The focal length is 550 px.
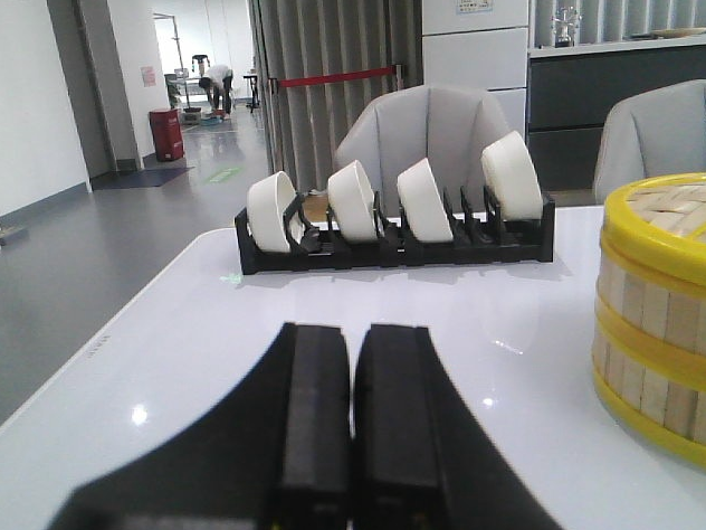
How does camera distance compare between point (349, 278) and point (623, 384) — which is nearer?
point (623, 384)

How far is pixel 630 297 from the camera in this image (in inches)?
14.67

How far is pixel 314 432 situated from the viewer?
8.4 cm

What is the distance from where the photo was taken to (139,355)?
1.801 feet

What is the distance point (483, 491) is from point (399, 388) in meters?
0.03

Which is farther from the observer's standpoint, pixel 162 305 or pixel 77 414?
pixel 162 305

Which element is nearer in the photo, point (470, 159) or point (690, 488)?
point (690, 488)

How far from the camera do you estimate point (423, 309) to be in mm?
594

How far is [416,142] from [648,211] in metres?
1.18

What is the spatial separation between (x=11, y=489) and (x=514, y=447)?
1.142 feet

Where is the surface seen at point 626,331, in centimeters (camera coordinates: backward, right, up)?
(-38.1, 18.8, -4.5)

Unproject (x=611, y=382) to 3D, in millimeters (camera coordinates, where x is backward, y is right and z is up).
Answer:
(-410, 190, -86)

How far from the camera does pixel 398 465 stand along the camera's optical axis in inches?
3.02

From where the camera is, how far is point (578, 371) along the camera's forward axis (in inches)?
18.28

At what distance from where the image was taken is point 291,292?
0.66 meters

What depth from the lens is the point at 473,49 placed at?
302.6cm

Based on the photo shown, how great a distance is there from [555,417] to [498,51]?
9.739 feet
